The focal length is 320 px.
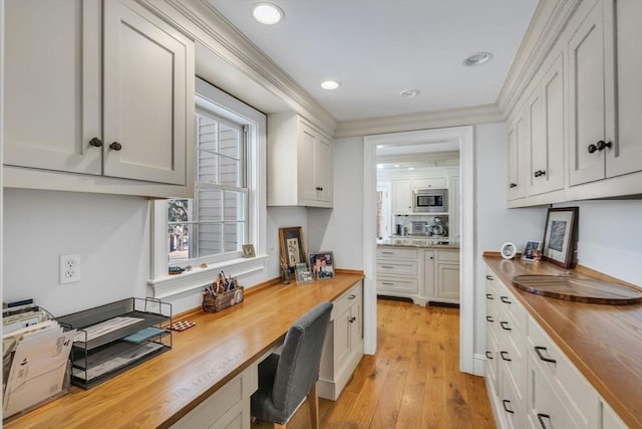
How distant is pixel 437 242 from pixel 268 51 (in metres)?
4.42

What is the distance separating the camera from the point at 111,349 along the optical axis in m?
1.23

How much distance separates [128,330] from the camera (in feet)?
4.00

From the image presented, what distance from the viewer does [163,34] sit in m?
1.28

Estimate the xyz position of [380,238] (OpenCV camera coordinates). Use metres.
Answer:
(1.12, 0.45, 6.05)

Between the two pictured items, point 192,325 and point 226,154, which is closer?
point 192,325

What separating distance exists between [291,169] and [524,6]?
166 cm

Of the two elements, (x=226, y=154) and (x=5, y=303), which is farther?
(x=226, y=154)

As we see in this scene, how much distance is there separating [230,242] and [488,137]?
2.33m

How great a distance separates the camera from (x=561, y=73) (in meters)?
1.45

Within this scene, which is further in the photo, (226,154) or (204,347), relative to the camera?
(226,154)

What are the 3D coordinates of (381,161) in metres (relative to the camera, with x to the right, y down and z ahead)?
(1.05, -0.92, 5.57)

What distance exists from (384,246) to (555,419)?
3883 mm

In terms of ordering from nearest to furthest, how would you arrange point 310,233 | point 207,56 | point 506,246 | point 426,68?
point 207,56, point 426,68, point 506,246, point 310,233

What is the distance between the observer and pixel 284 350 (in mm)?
1454

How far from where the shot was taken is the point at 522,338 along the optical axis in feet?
4.96

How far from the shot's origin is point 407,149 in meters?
5.11

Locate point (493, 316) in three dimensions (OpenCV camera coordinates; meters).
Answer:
(1.25, 0.74, 2.33)

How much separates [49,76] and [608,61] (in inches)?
67.7

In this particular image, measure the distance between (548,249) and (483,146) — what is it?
0.99m

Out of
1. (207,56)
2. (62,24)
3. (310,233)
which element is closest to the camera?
(62,24)

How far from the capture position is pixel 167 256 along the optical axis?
1653mm

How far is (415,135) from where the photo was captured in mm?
3004
